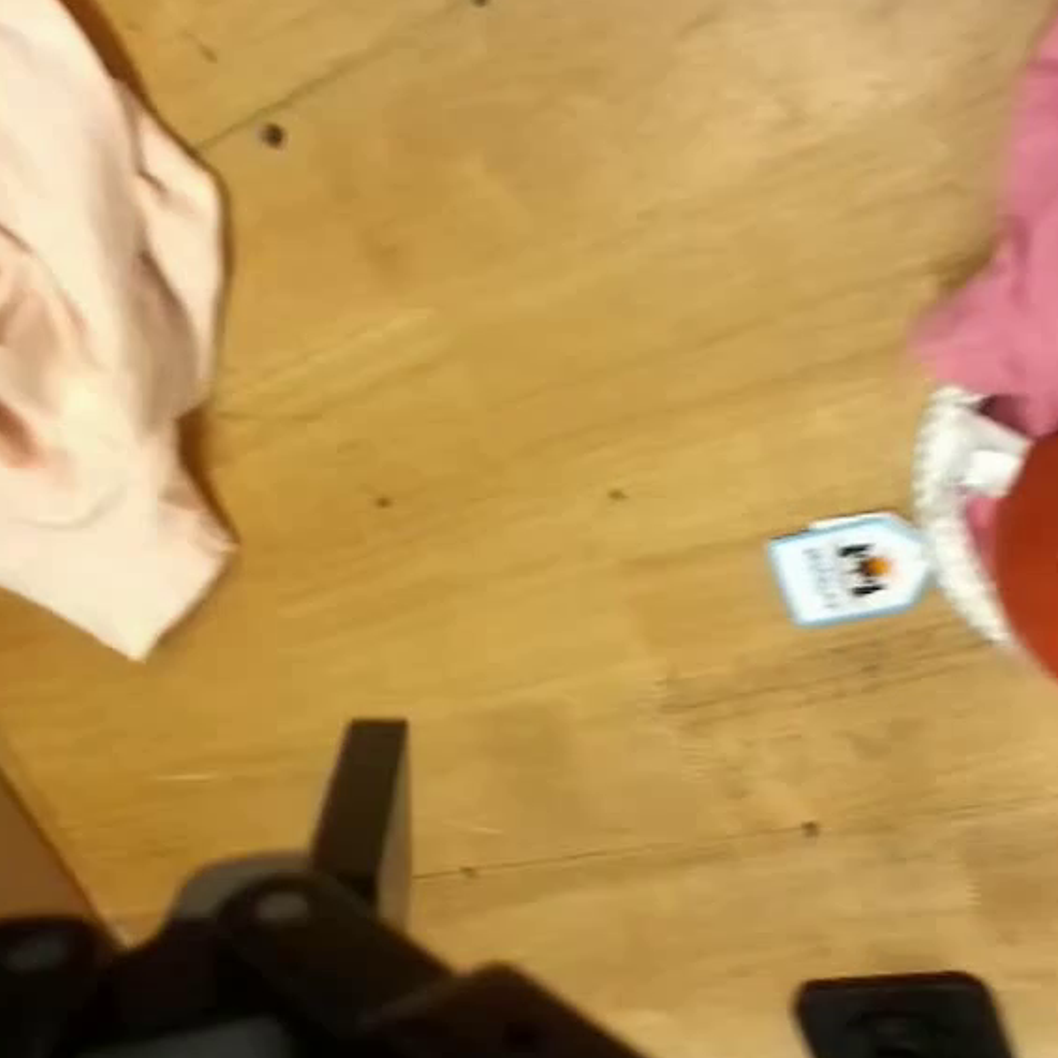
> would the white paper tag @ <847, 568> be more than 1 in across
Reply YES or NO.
YES
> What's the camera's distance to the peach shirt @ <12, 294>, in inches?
Maybe 18.5 in.
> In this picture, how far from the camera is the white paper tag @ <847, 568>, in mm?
It's roughly 449 mm from the lens.
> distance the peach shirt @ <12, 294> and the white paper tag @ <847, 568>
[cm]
I get 29.7 cm.
